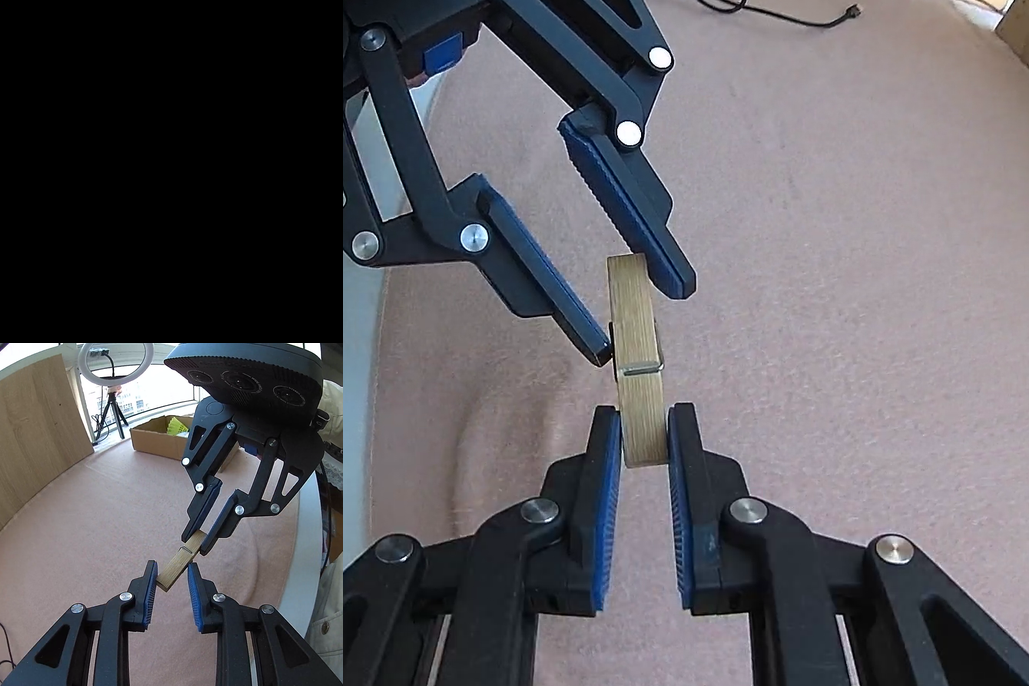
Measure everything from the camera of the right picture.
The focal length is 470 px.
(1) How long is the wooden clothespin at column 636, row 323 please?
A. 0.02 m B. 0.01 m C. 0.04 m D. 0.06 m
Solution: D. 0.06 m
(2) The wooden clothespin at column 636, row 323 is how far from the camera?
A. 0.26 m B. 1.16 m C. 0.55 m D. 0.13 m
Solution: D. 0.13 m
